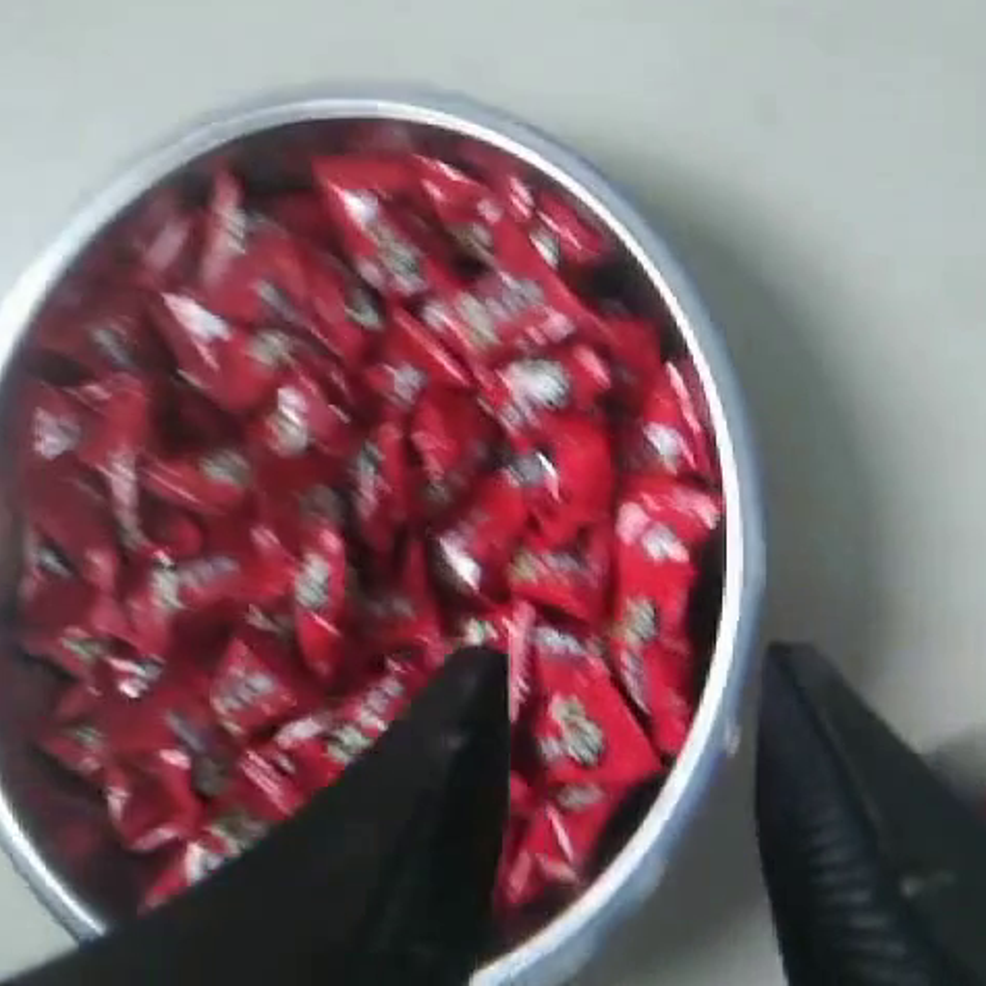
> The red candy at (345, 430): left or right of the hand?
left
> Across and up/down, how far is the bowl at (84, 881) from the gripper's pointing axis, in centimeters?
left by 14.3, then down by 12.9
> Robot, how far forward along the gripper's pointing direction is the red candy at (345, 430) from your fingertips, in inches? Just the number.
6.3
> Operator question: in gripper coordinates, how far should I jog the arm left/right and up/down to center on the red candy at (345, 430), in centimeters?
left by 7.7, then down by 2.2
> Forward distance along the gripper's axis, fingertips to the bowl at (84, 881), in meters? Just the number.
0.113
